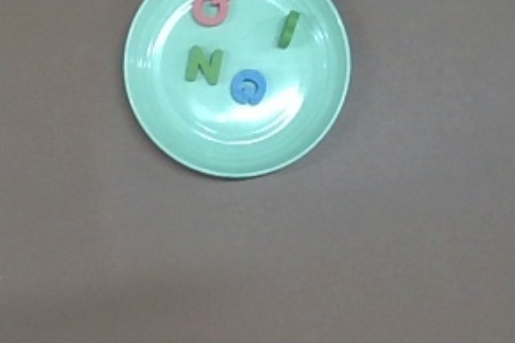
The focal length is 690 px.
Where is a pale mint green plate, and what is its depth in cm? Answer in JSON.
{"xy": [221, 135], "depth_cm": 61.6}
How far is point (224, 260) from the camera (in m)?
0.625
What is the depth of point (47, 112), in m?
0.632
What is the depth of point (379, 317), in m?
0.618
